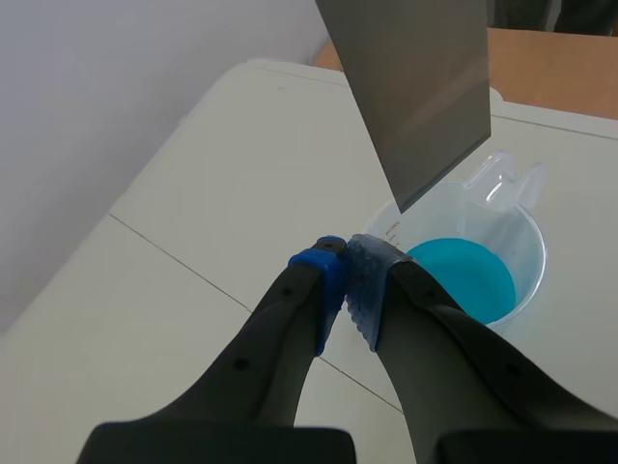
The z-distance from the camera to the surface at (449, 322) is 7.7 centimeters.
The picture puts the blue solution seen at (463, 275) at a depth of 25.8 centimeters.
Of the surface at (571, 177) and the surface at (491, 355), the lower depth value goes to the surface at (491, 355).
In terms of distance to the camera, between the surface at (341, 383) and the surface at (41, 202) the larger belongs to the surface at (41, 202).
The surface at (23, 84) appears at a camera distance of 46.1 centimeters.
distance from the surface at (491, 355) to the blue solution seen at (463, 275) is roughly 20.3 centimeters
